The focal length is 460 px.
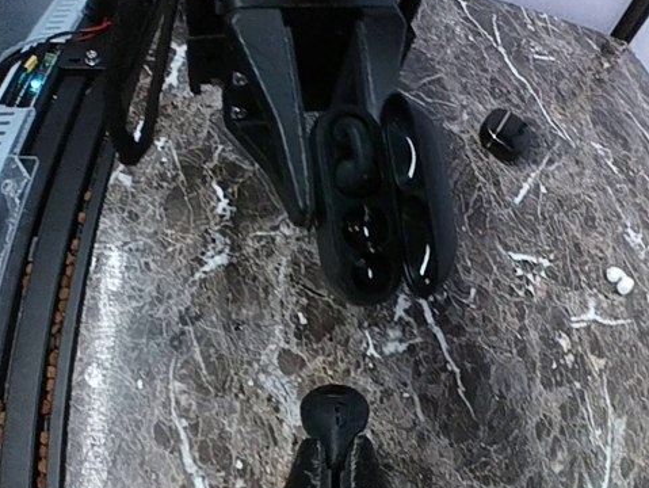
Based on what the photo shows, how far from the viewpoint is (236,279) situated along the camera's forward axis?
0.286 metres

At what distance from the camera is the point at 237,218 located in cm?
30.8

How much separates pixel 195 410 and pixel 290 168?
0.160m

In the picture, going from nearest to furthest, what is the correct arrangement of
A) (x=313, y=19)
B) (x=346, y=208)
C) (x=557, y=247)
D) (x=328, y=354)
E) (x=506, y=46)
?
(x=346, y=208)
(x=313, y=19)
(x=328, y=354)
(x=557, y=247)
(x=506, y=46)

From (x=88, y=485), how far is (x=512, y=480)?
0.818 feet

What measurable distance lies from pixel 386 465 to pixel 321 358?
0.075m

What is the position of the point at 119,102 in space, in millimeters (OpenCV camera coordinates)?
(-70, -47, 143)

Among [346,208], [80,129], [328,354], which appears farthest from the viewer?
[80,129]

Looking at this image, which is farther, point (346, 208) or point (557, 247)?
point (557, 247)

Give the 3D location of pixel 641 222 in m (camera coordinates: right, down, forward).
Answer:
(0.319, -0.018, 0.392)

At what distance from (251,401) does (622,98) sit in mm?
583

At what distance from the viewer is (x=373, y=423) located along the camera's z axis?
0.257m

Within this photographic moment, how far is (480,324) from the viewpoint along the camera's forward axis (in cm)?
30.3

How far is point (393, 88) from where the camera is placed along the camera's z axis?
0.534ft

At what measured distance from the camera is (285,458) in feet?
0.780

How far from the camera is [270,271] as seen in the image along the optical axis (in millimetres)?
294

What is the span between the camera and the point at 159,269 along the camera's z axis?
0.279m

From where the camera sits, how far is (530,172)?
1.279 ft

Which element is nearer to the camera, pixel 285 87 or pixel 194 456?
pixel 285 87

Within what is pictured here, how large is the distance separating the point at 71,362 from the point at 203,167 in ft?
0.535

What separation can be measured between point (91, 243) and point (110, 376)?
3.52 inches

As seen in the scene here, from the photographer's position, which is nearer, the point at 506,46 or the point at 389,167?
the point at 389,167

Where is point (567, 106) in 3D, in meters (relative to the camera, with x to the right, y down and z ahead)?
(0.275, -0.154, 0.461)
